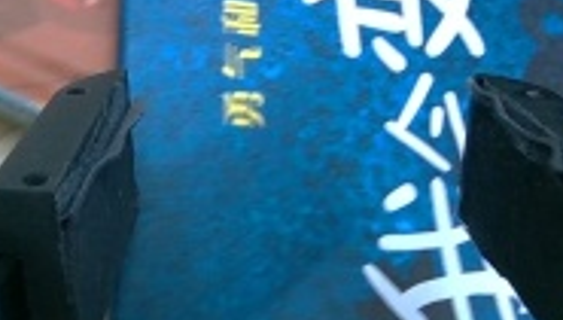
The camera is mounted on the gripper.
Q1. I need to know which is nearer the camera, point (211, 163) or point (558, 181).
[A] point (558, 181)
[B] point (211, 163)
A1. A

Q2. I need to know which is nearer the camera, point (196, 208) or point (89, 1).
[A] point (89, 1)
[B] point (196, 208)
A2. B

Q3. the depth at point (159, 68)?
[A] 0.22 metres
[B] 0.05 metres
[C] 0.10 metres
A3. C

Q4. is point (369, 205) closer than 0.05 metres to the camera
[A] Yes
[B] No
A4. B

